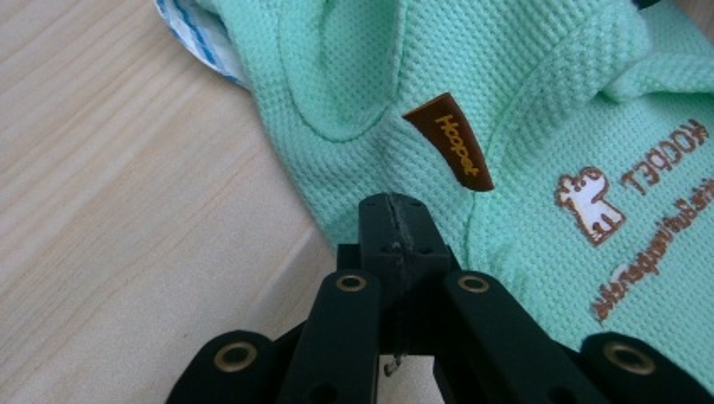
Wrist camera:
How far away from the viewer does the spot at [566, 211] sit? I need it in cm. Digits only.
Answer:
10.2
Is distance camera to the spot at [474, 206] smaller than 5 cm?
Answer:
no
the spot at [369, 169] vs the spot at [615, 209], which is further away
Answer:
spot at [615, 209]
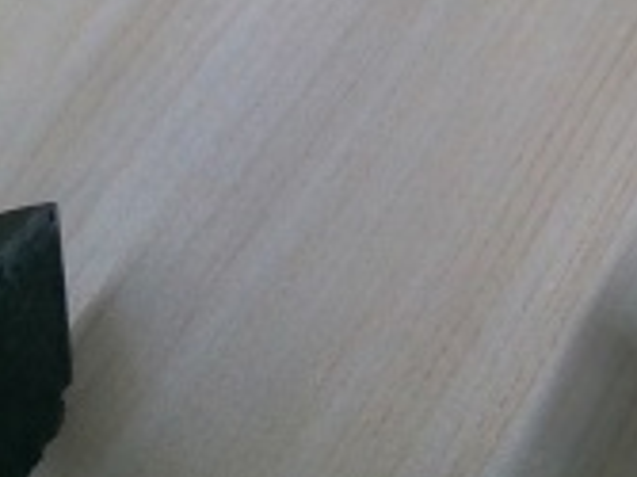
How far away from the viewer does the spot at [196, 456] sit? I need it in cm. Digits only.
Answer:
10.2
Is distance camera to the spot at [158, 43] smaller than 30 cm?
Answer:
yes
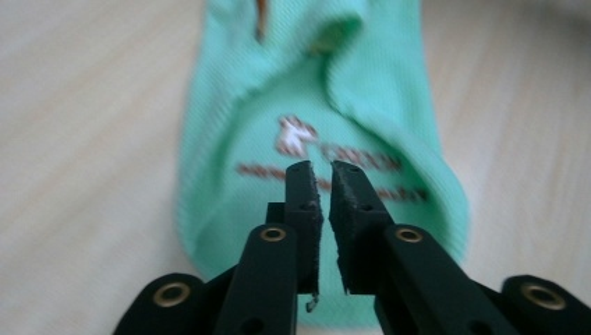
How far away from the viewer does the spot at [279, 124] sit? I need it in cm. Digits only.
Answer:
15.6
Is distance camera to the spot at [286, 56] smaller than 30 cm?
Answer:
yes
